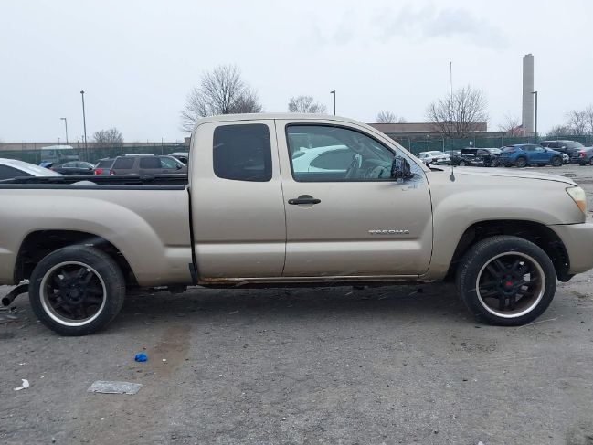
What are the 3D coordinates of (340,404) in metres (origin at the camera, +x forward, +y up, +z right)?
(3.61, -1.12, 0.27)

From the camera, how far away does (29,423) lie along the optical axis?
133 inches

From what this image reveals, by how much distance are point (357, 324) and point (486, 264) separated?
3.96 ft

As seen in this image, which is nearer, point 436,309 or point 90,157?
point 436,309

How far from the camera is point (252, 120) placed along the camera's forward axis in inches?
204

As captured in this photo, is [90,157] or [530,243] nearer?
[530,243]

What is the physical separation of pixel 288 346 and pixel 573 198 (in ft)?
9.02

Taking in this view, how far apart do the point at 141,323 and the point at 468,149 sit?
39.8m

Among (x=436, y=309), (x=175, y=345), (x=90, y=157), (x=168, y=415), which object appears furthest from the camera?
(x=90, y=157)

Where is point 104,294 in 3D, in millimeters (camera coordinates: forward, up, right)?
(4859, -615, -1634)

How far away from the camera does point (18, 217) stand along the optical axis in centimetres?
473

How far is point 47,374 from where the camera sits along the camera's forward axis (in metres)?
4.13

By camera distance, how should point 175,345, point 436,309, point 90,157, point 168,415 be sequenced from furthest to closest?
point 90,157, point 436,309, point 175,345, point 168,415

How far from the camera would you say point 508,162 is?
128ft

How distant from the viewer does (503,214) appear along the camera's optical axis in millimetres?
4997

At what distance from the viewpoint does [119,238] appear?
480 centimetres

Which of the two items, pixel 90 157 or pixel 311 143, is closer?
pixel 311 143

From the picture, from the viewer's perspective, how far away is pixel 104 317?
489 centimetres

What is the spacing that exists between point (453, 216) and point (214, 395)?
8.25ft

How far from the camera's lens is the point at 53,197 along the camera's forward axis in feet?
15.7

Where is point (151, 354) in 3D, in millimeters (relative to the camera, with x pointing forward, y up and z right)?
(4508, -1035, -1143)

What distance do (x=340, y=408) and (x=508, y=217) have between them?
2.40 meters

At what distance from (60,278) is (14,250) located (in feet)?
1.47
